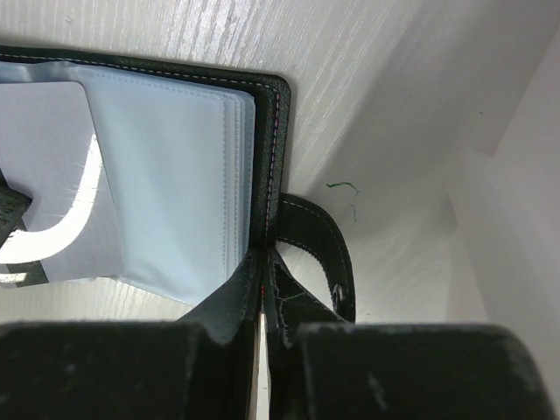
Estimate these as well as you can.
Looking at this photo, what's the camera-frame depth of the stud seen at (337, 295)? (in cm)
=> It's about 15.0 cm away.
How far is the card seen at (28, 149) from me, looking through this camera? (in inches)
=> 5.1 in.
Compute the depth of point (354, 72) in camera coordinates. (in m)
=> The depth is 0.108 m.
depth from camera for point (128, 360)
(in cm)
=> Looks like 3.2 cm.
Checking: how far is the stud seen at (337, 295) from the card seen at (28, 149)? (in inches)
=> approx 5.0 in
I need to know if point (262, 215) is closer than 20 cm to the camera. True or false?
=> true
